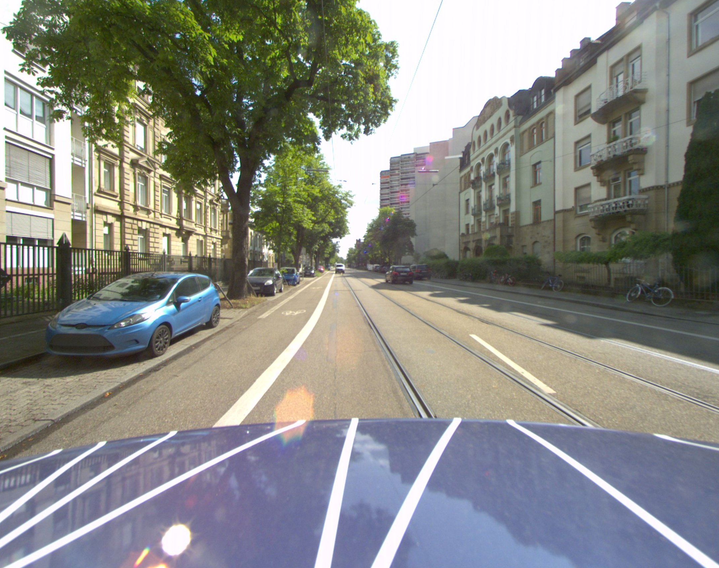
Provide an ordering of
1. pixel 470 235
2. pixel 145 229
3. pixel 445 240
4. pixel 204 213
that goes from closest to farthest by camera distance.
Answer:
pixel 145 229 → pixel 204 213 → pixel 470 235 → pixel 445 240

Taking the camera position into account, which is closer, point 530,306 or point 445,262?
point 530,306

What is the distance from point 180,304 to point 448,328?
649 centimetres

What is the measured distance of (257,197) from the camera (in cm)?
1934

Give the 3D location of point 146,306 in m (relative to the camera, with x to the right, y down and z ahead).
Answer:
(-4.11, 0.44, 5.83)

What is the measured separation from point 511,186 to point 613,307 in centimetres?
2235

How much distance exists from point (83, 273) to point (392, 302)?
10.9 metres

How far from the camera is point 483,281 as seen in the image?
82.5ft

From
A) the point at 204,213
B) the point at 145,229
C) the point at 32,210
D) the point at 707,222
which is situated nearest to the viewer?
the point at 707,222

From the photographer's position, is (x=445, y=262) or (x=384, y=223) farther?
(x=384, y=223)

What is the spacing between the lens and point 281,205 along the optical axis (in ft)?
63.0

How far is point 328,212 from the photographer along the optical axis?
27.5 metres

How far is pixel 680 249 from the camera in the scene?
11036 millimetres

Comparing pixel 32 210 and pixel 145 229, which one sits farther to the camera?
pixel 145 229

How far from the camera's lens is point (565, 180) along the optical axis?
77.3 feet

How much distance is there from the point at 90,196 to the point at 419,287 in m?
20.7

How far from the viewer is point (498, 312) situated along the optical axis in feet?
34.2

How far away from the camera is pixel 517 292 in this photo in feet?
57.5

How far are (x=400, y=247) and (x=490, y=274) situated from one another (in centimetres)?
3404

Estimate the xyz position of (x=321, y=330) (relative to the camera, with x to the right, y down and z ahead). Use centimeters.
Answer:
(-100, 118, 789)

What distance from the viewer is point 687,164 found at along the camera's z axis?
10.8 m

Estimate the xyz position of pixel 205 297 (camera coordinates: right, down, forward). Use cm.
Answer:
(-381, 33, 743)

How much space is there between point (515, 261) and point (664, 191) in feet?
31.1
